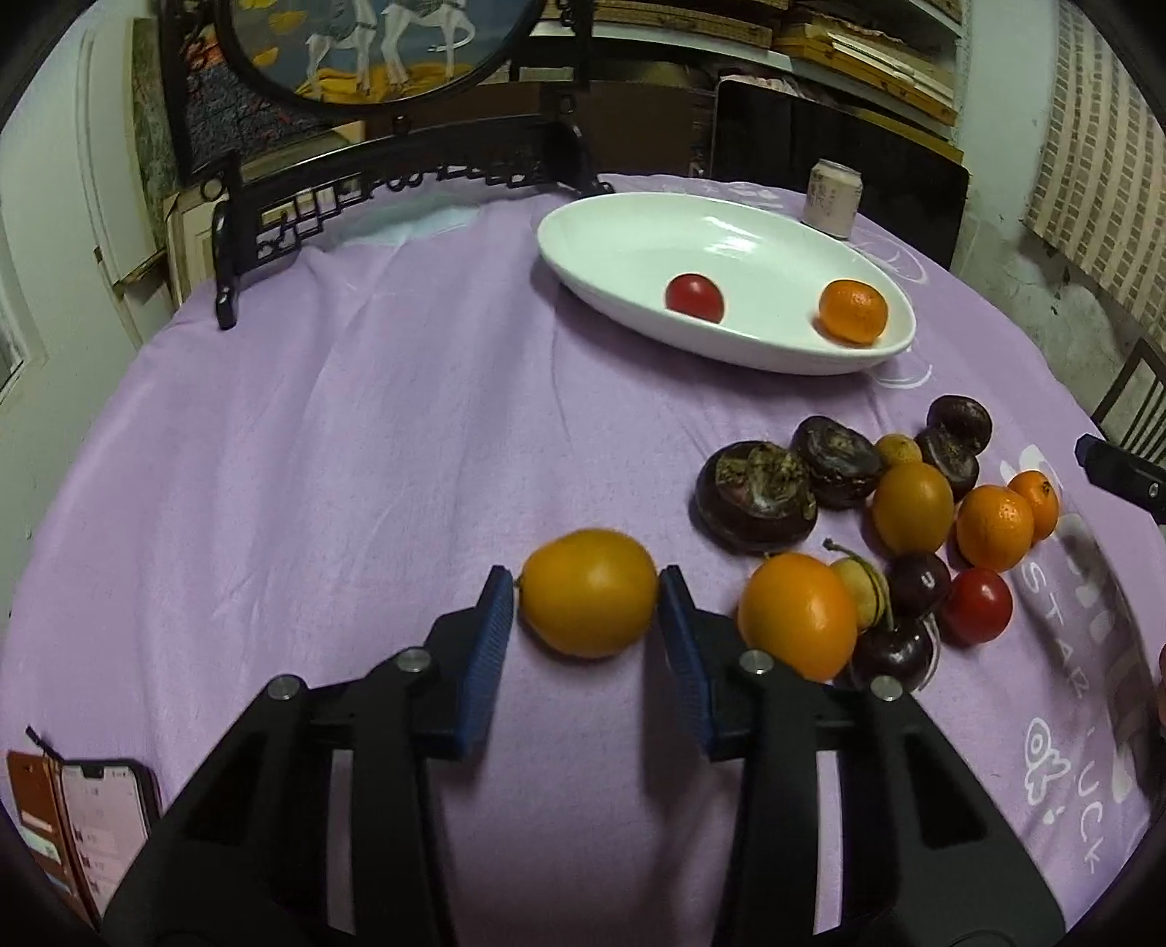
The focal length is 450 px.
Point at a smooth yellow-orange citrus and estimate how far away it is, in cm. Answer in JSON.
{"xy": [587, 592], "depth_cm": 10.5}
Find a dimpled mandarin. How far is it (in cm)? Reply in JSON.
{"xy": [853, 312], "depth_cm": 21.6}
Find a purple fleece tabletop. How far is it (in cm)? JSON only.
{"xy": [365, 438], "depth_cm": 17.5}
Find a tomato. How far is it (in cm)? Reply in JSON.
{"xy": [694, 296], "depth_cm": 20.6}
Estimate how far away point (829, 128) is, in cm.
140.6
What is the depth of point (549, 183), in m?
0.46
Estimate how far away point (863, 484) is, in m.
0.15
